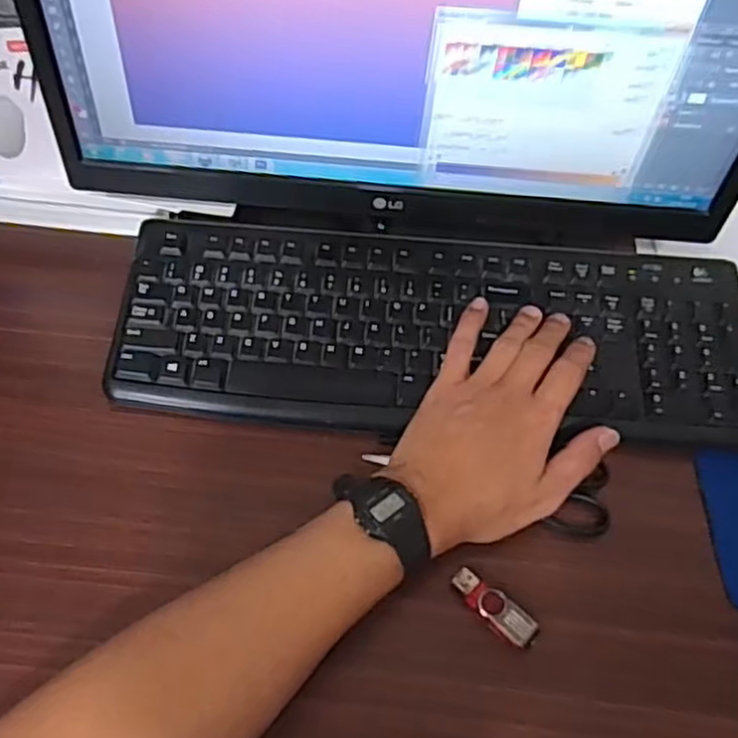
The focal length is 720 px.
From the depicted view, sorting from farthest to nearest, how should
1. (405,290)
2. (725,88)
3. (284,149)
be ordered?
(405,290), (284,149), (725,88)

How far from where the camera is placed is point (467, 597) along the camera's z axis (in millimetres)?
418

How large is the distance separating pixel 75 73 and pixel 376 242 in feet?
0.757

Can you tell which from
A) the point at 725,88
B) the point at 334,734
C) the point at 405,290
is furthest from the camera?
the point at 405,290

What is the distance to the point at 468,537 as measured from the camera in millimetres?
414

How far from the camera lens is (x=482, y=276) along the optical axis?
1.736 ft

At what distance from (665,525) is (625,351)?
119mm

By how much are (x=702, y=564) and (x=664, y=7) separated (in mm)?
315

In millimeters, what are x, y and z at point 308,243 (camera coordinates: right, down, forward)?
(-45, -93, 535)

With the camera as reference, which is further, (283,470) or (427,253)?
(427,253)

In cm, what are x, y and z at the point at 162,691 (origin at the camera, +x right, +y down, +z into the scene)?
(-9.4, 14.7, 31.9)

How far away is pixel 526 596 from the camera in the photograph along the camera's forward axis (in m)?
0.423

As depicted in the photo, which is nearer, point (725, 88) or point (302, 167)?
point (725, 88)

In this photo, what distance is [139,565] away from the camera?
0.417 metres

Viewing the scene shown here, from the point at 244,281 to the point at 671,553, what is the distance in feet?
1.089

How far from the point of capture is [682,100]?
0.427 m

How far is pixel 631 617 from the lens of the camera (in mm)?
426

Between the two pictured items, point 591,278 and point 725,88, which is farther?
point 591,278

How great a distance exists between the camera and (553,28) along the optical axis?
15.70 inches

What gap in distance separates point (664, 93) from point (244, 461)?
12.92 inches

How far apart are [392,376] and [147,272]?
192 mm

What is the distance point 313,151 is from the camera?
0.471m

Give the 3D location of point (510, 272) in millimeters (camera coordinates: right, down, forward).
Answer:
(103, -70, 535)
